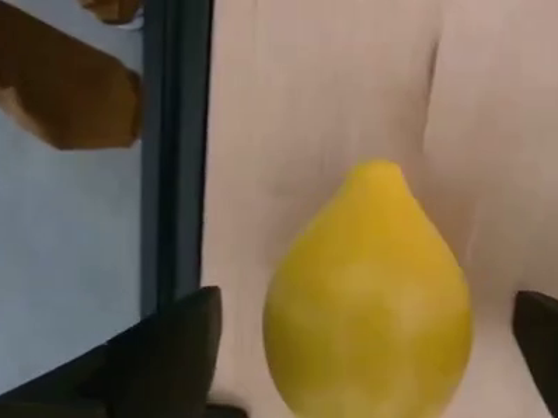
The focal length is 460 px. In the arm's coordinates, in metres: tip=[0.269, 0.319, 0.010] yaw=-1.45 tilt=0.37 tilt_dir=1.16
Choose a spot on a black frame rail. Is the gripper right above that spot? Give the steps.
Black frame rail: at (177, 131)
Going straight down, the gripper lands at: (364, 309)
Gap right in the image ≈ -0.050 m
Gap up in the image ≈ 0.042 m
Image right, in the arm's axes = (cos(yaw), sin(yaw)) = (cos(-1.45), sin(-1.45)) = (0.121, -0.993)
Image up, in the arm's axes = (-sin(yaw), cos(yaw)) = (0.993, 0.121)
Move = gap right × image right + gap up × image up = -0.050 × (0.121, -0.993) + 0.042 × (0.993, 0.121) = (0.036, 0.055) m
Target = tip + move = (0.269, 0.319) + (0.036, 0.055) = (0.305, 0.374) m
Length of the move = √(0.036² + 0.055²) = 0.066 m
Lined up (within 0.02 m)? 0.066 ≥ 0.02, so no
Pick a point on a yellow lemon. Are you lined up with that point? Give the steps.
Yellow lemon: at (366, 275)
Going straight down, the gripper lands at: (364, 309)
Gap right in the image ≈ 0.006 m
Gap up in the image ≈ 0.015 m
Image right, in the arm's axes = (cos(yaw), sin(yaw)) = (cos(-1.45), sin(-1.45)) = (0.121, -0.993)
Image up, in the arm's axes = (-sin(yaw), cos(yaw)) = (0.993, 0.121)
Move = gap right × image right + gap up × image up = 0.006 × (0.121, -0.993) + 0.015 × (0.993, 0.121) = (0.016, -0.004) m
Target = tip + move = (0.269, 0.319) + (0.016, -0.004) = (0.285, 0.315) m
Length of the move = √(0.016² + (-0.004)²) = 0.016 m
Lined up (within 0.02 m)? 0.016 < 0.02, so yes
